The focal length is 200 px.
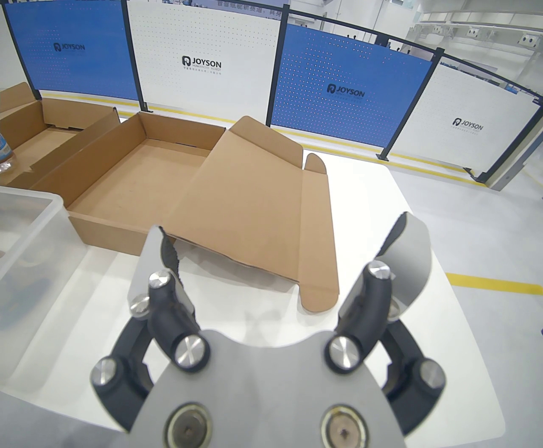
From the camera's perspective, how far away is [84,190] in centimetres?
35.4

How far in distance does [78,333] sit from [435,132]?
9.966 ft

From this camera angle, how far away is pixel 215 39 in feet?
6.041

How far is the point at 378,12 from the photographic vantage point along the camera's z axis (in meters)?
2.162

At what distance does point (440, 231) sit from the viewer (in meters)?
1.638

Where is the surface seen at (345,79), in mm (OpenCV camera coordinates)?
(740, -1362, 1958)

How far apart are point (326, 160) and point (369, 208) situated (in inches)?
7.52

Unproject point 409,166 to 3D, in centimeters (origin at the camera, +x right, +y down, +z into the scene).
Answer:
(162.4, -58.4, 234.5)

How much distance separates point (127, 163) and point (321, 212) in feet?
1.401

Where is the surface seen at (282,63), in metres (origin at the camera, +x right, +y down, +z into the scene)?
(0.108, -1.495, 1.929)

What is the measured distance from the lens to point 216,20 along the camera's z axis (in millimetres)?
1733

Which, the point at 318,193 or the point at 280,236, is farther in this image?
the point at 318,193

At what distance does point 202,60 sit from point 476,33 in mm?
3309

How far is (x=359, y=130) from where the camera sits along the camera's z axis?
2.305 m

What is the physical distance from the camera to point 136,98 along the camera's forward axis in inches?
89.57

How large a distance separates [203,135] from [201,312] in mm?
396

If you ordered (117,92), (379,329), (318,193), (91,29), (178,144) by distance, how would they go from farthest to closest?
(117,92) > (91,29) > (178,144) > (318,193) > (379,329)

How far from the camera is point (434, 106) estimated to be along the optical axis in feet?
6.566

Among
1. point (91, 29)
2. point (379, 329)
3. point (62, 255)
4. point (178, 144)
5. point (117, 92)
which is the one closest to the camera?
point (379, 329)

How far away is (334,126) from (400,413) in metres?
2.601

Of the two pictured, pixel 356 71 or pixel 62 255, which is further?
pixel 356 71

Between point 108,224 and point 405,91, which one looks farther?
point 405,91

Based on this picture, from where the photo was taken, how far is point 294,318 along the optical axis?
10.59 inches
